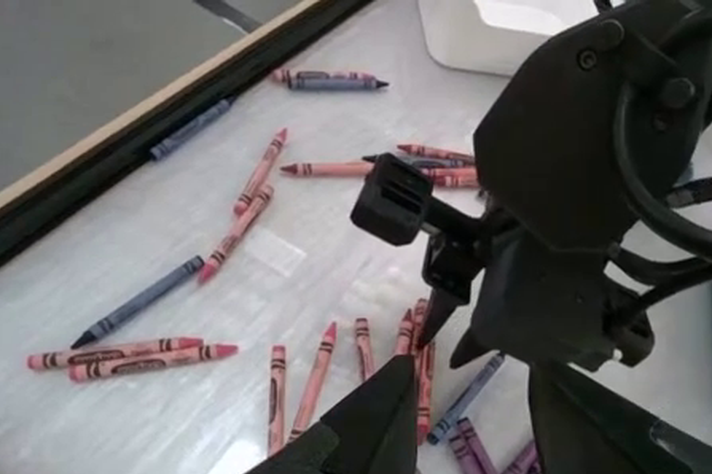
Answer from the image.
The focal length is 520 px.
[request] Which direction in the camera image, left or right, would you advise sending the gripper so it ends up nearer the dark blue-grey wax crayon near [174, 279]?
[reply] left
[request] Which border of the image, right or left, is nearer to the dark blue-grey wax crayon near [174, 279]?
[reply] left
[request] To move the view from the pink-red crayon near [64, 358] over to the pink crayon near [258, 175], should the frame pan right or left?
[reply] right
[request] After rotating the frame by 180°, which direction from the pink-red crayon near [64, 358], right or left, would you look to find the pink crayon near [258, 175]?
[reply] left
